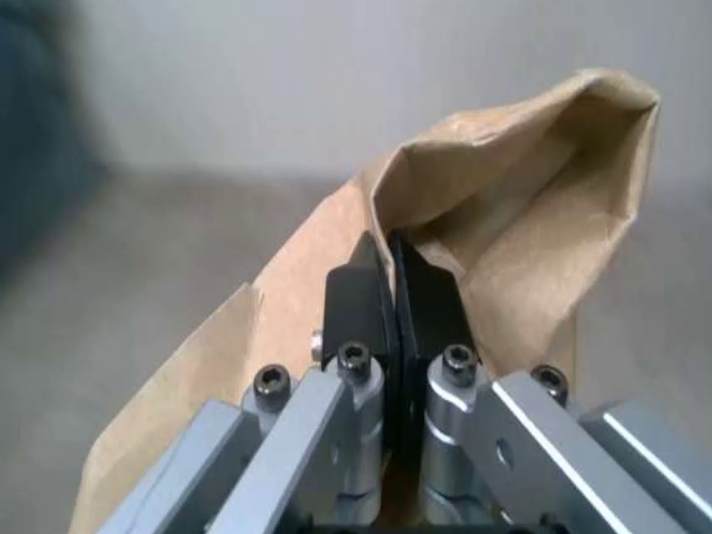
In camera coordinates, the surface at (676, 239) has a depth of 60.2 centimeters.
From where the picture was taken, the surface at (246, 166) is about 77.9 centimeters away.
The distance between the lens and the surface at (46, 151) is 69.0 centimeters.
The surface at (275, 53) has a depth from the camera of 64.9 centimeters.
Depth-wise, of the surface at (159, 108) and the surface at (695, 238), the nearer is the surface at (695, 238).
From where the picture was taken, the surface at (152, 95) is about 74.2 centimeters away.
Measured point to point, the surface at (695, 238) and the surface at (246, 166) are 74.1 centimeters apart.
